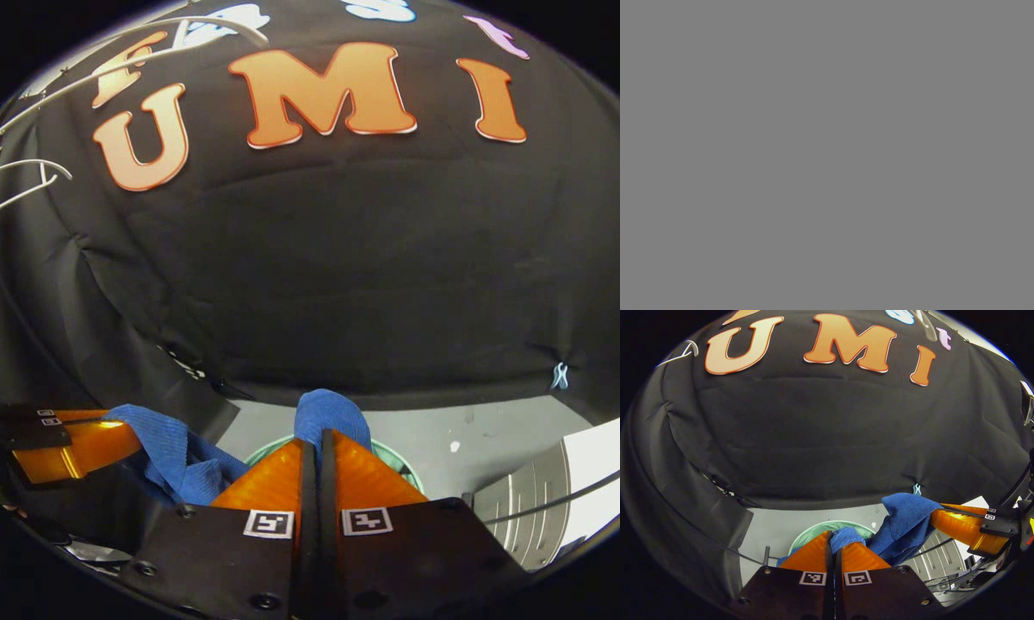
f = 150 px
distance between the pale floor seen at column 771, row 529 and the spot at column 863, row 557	908 mm
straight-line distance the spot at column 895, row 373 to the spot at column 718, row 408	764 mm
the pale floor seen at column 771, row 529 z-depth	814 mm
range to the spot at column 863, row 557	90 mm
